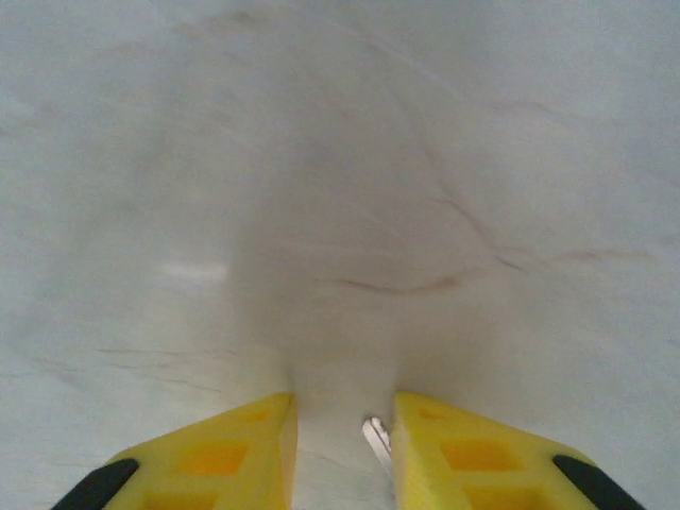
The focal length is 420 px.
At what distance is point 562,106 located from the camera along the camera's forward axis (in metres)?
0.061

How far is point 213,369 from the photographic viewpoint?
0.302 ft

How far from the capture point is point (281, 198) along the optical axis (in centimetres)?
7.2

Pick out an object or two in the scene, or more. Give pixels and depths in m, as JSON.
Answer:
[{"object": "key", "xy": [374, 437], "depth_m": 0.098}]

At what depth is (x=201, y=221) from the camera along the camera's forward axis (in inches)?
2.95

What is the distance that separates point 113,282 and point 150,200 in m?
0.021

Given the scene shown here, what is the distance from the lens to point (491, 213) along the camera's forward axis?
70 mm

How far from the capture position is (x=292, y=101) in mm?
64

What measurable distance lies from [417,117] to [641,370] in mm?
68

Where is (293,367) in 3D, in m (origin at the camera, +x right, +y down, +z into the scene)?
(-0.009, 0.024, 0.090)

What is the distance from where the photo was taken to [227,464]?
0.072m

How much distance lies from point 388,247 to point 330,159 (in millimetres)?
18

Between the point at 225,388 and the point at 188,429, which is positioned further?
the point at 225,388

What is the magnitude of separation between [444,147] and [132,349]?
7.7 cm

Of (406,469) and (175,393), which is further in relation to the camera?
(175,393)

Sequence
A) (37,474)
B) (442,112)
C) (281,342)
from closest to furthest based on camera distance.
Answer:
(442,112)
(281,342)
(37,474)

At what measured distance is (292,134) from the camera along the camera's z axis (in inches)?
2.61

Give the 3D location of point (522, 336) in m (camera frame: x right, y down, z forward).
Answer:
(0.036, 0.016, 0.081)
